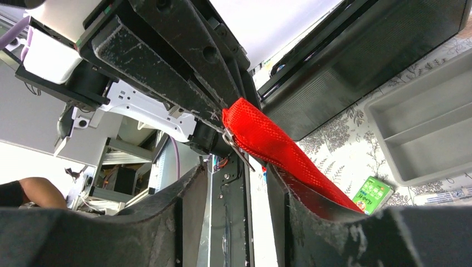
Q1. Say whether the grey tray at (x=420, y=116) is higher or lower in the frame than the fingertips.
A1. higher

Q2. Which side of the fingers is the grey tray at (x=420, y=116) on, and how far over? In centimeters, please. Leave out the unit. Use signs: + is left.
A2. -26.9

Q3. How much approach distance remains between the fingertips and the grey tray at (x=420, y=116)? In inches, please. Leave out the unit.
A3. 6.5

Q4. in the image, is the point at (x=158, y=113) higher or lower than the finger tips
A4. higher

